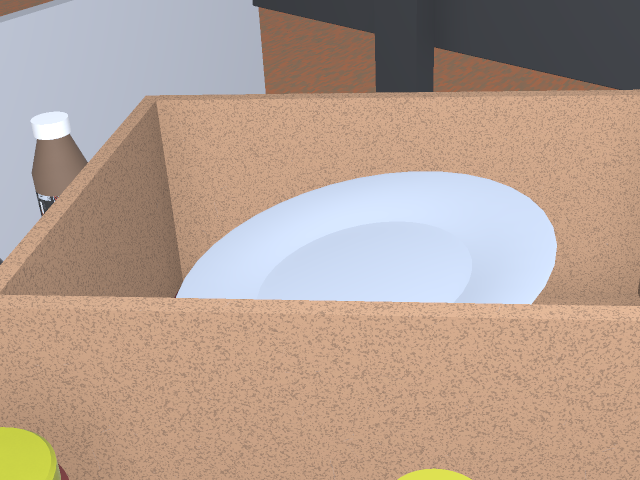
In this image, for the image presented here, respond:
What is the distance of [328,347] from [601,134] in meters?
0.336

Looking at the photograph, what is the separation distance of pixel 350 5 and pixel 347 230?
36.8 cm

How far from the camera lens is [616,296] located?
2.251ft

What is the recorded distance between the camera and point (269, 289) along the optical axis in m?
0.564

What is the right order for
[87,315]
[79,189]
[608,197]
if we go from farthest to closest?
[608,197], [79,189], [87,315]

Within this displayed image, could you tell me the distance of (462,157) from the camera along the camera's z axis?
0.650m

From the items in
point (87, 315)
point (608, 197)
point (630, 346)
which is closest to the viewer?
point (630, 346)

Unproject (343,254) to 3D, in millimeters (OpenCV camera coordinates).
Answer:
(16, 10, 580)

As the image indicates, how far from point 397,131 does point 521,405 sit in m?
0.297

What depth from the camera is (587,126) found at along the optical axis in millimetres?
627

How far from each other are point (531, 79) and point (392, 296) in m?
2.835

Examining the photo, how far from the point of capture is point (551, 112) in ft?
2.051

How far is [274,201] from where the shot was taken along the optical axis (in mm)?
686

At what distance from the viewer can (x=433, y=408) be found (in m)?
0.404

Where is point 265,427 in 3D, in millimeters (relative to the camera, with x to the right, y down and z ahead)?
(-27, 93, 421)

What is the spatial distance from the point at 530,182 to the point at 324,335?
0.320 m

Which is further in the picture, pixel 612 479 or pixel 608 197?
pixel 608 197

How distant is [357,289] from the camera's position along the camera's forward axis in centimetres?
53.9

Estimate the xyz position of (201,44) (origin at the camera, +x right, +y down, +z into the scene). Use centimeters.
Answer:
(-14.7, -24.3, 106.1)

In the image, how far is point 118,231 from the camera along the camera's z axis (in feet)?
1.894

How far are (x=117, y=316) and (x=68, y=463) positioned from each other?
103 mm

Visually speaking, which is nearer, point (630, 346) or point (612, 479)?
point (630, 346)
